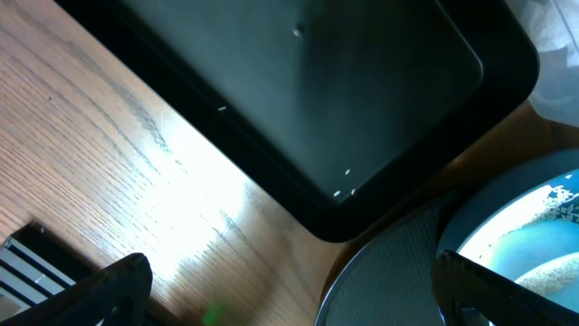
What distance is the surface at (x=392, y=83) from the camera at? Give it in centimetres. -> 22.7 centimetres.
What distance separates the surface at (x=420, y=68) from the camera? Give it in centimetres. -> Roughly 22.3 centimetres.
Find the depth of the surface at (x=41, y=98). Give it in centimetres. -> Roughly 22.9 centimetres from the viewpoint.
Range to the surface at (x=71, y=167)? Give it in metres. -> I'd estimate 0.247 metres.
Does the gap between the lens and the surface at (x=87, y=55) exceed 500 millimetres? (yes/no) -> no
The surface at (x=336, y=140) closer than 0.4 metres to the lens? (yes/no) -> yes
